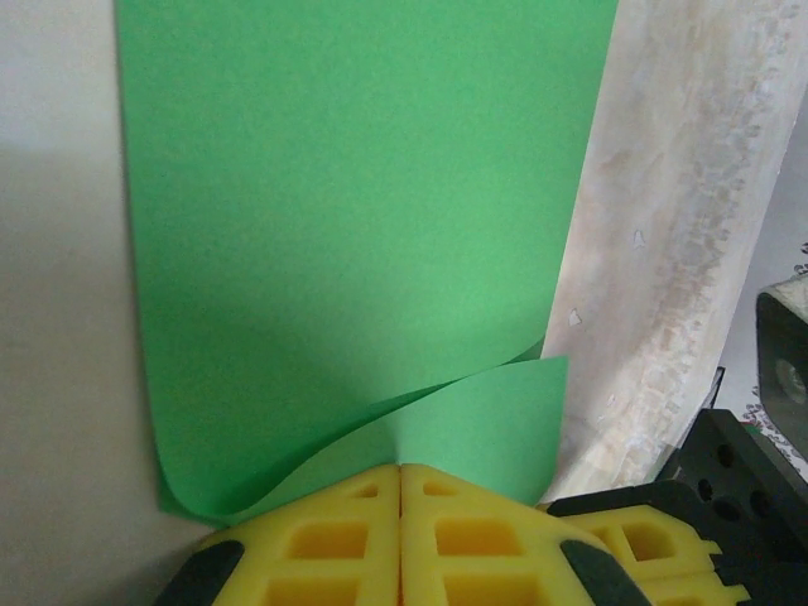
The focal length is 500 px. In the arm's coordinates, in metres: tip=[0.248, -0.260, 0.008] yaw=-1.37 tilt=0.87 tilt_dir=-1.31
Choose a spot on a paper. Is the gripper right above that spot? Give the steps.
Paper: at (355, 169)
Where the gripper would land: (386, 479)
Offset right in the image ≈ -0.005 m
Offset up in the image ≈ 0.058 m
Image right, in the arm's axes = (cos(yaw), sin(yaw)) = (cos(-1.37), sin(-1.37)) = (0.199, -0.980)
Image up, in the arm's axes = (-sin(yaw), cos(yaw)) = (0.980, 0.199)
Move = offset right × image right + offset up × image up = -0.005 × (0.199, -0.980) + 0.058 × (0.980, 0.199) = (0.056, 0.016) m
Target = tip + move = (0.248, -0.260) + (0.056, 0.016) = (0.304, -0.244) m
Distance to move = √(0.056² + 0.016²) = 0.058 m
Lined up (within 0.02 m)? 0.058 ≥ 0.02, so no
